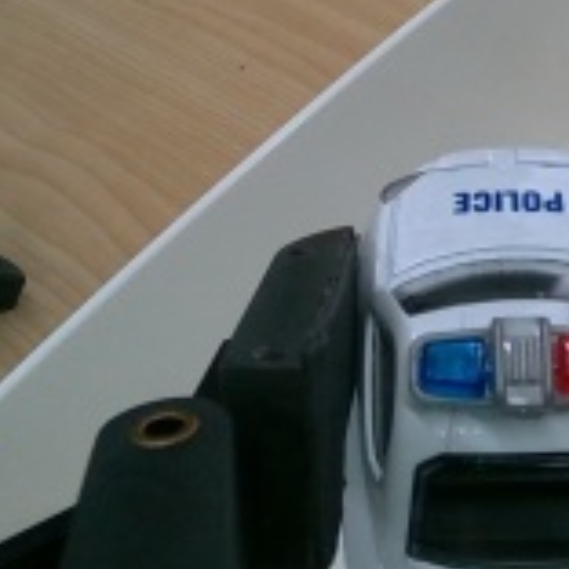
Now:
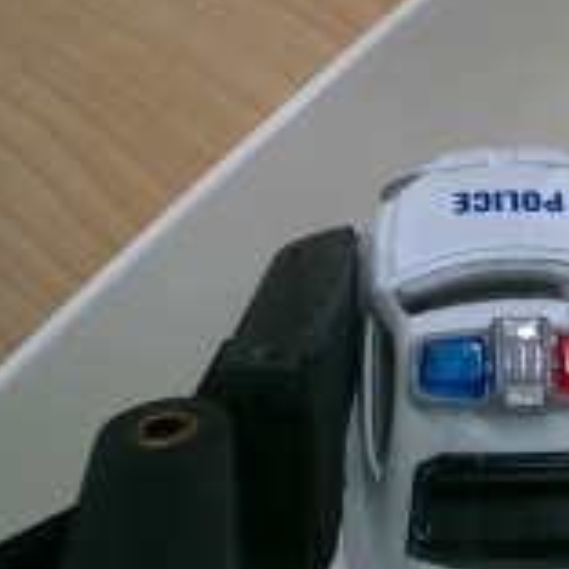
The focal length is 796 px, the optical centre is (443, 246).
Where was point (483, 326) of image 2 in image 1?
moved
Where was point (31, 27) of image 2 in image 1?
[83, 99]
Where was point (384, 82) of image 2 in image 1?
[357, 113]
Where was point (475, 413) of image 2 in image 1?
moved
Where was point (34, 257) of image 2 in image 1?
[85, 281]
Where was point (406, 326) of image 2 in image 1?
moved
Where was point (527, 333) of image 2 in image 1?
moved
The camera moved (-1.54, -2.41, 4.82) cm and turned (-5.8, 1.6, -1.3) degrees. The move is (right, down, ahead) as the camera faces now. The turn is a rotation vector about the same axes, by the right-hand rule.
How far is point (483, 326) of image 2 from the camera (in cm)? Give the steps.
Same point in image 1: it moved, so can't triangulate
Estimated depth ~ 8.8 cm
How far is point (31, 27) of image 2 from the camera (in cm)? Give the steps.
Same point in image 1: (83, 99)
Lens distortion: small
Without the rotation = (83, 99) rotated by (5.8, -1.6, 1.3) degrees = (51, 2)
Disparity in y = 2 - 27 = -25 px
Pixels from centre = 2 - 246 = -244 px
Depth = (focal length * move down - pixels from centre * move ahead) / disparity = (796 * (-2.41) - (-244) * 4.82) / (-25) = (-1918.36 - (-1176.08)) / (-25) = -742.28 / (-25) = 29.7 cm
